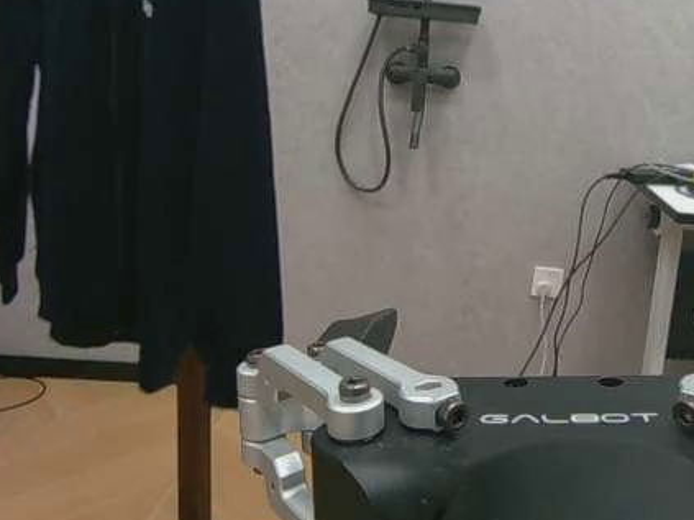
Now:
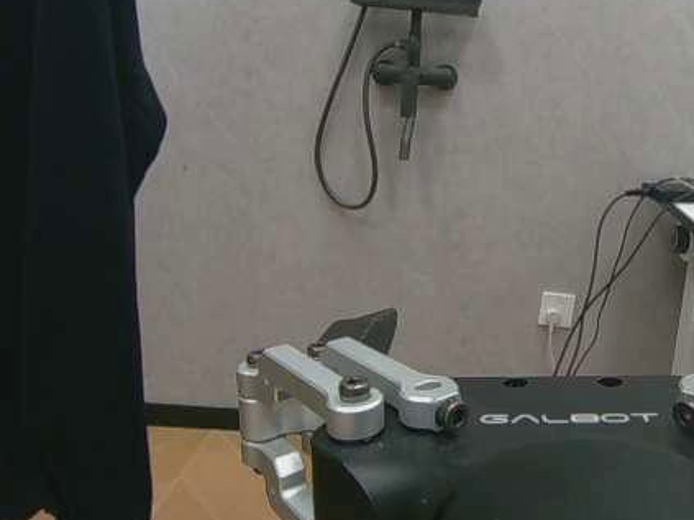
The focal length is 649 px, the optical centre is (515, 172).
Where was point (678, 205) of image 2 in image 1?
[649, 186]
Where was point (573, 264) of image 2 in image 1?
[560, 241]
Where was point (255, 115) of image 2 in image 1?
[283, 110]
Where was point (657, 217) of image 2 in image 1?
[632, 197]
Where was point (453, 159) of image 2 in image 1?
[456, 149]
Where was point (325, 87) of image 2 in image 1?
[345, 85]
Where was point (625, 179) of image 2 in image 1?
[606, 165]
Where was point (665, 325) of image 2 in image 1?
[643, 296]
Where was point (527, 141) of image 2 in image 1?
[521, 133]
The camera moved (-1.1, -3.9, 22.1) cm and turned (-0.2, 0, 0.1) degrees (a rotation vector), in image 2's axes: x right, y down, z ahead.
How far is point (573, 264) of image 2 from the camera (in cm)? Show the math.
Match in image 1: (560, 241)
Lens distortion: small
Without the rotation = (560, 241) rotated by (0.2, 0, -0.1) degrees = (560, 239)
Shift in y = 239 − 264 = -25 px
Pixels from centre = 239 − 172 = 67 px
Depth = (focal length × move down − pixels from centre × move ahead) ÷ shift = (649 × (-3.9) − 67 × 22.1) ÷ (-25) = (-2531.1 − 1480.7) ÷ (-25) = -4011.8 ÷ (-25) = 160.5 cm
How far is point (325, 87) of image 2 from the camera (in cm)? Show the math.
Match in image 1: (345, 85)
Lens distortion: small
Without the rotation = (345, 85) rotated by (0.2, 0, -0.1) degrees = (345, 83)
Shift in x = 345 − 325 = 20 px
Pixels from centre = 345 − 515 = -170 px
Depth = (focal length × move right − pixels from centre × move ahead) ÷ shift = (649 × (-1.1) − (-170) × 22.1) ÷ 20 = (-713.9 − (-3757)) ÷ 20 = 3043.1 ÷ 20 = 152.2 cm
